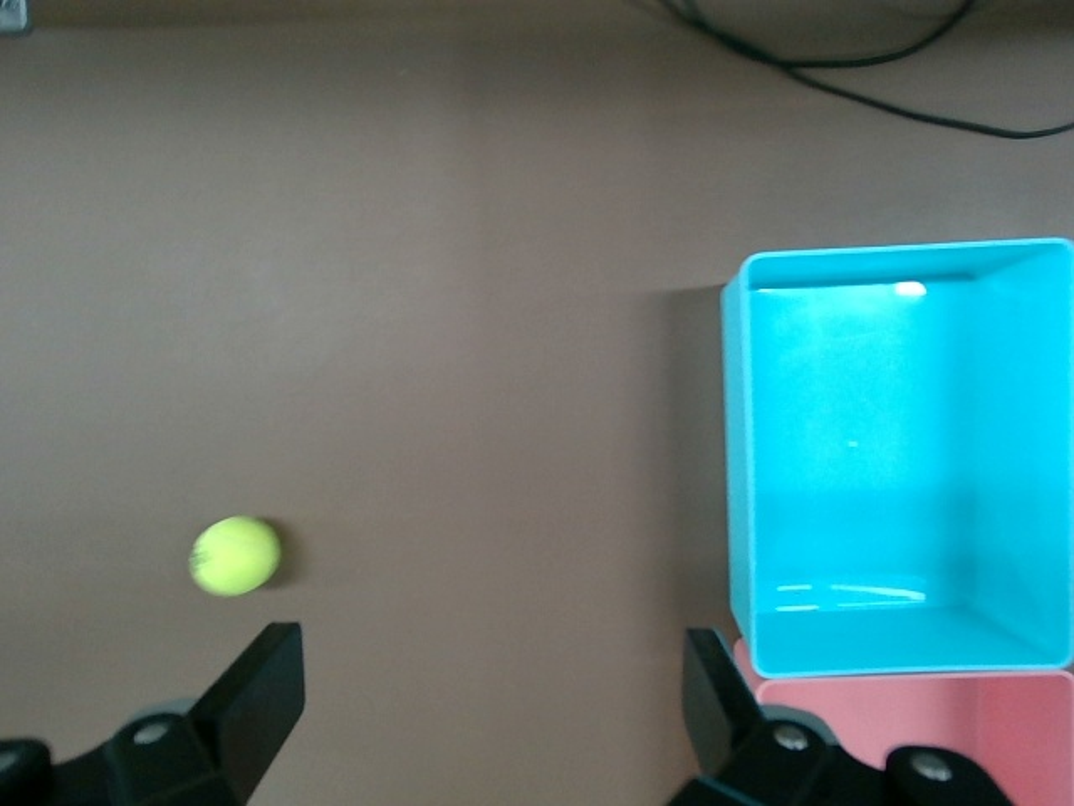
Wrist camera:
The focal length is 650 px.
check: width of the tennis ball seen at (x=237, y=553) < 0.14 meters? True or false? True
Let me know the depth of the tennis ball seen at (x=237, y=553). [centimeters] Looks like 55.4 centimeters.
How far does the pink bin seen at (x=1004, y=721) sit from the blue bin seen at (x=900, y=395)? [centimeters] The distance is about 29.6 centimeters.
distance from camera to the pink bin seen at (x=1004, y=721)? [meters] Roughly 0.560 meters.
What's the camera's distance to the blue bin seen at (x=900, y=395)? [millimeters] I'd say 573 millimeters.
